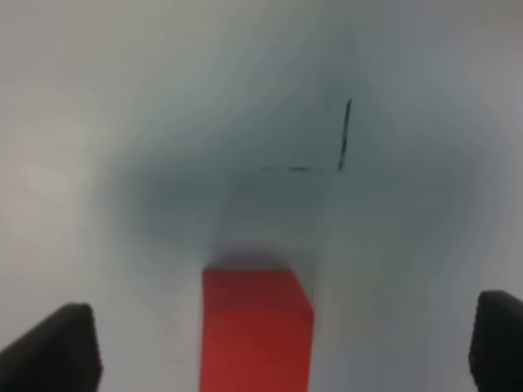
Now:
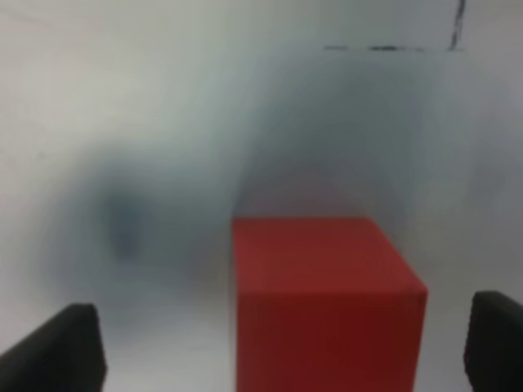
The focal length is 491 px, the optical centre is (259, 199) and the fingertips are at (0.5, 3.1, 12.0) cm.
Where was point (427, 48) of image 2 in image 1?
[324, 169]
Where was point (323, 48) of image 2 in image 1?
[261, 169]
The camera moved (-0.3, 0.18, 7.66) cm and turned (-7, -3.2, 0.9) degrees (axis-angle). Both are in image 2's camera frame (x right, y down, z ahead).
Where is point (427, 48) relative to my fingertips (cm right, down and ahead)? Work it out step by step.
In image 1: (324, 169)
Lens distortion: small
Corrected for the turn = (324, 169) rotated by (7, 3.2, -0.9) degrees = (352, 106)
Disparity in x = 352 - 427 = -75 px
Pixels from centre = 352 - 259 = 93 px
Depth = (focal length × move right - pixels from centre × move ahead) / disparity = (491 × (-0.3) - 93 × 7.66) / (-75) = (-147.3 - 712.38) / (-75) = -859.68 / (-75) = 11.5 cm
Right of the camera = (x - centre x) × depth / focal length = (427 - 259) × 11.5 / 491 = 3.9 cm
Down from the camera = (y - centre y) × depth / focal length = (48 - 199) × 11.5 / 491 = -3.5 cm
From the fingertips = (right, down, depth) - fingertips = (3.9, -3.5, 11.5) - (0.5, 3.1, 12.0) = (3.4, -6.6, -0.5) cm
If I closed now, would that point be between the fingertips? no
